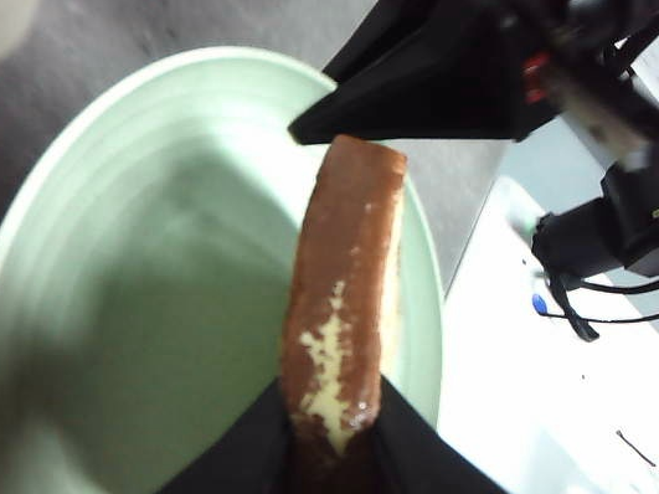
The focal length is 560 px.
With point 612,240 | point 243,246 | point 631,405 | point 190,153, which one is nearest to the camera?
point 190,153

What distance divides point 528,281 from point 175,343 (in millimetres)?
353

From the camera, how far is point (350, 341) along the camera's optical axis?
81 millimetres

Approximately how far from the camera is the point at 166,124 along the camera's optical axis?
0.613ft

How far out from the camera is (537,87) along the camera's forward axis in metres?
0.19

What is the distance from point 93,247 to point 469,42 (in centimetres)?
13.7

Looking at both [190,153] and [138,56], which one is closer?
[190,153]

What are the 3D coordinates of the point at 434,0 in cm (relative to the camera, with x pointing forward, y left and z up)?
(20.7, -3.9, 9.1)

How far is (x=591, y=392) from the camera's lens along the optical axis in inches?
18.80

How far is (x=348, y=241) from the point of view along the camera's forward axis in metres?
0.09

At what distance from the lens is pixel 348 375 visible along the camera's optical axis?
8.2 cm

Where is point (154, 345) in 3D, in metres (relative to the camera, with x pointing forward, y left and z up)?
(0.206, 0.064, -0.036)

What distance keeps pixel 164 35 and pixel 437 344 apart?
0.25m

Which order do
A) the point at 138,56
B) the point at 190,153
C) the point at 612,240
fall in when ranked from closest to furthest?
the point at 190,153
the point at 138,56
the point at 612,240

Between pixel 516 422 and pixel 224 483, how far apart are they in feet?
1.25

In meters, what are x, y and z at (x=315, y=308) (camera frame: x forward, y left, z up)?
(0.082, 0.002, -0.009)

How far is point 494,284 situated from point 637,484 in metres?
0.21

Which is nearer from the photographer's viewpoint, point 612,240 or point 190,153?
point 190,153

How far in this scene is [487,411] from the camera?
0.40 meters

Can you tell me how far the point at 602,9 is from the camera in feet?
0.56

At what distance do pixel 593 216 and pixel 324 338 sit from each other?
1.447ft

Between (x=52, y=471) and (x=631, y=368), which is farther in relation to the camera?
(x=631, y=368)

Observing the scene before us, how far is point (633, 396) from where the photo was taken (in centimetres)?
51.4
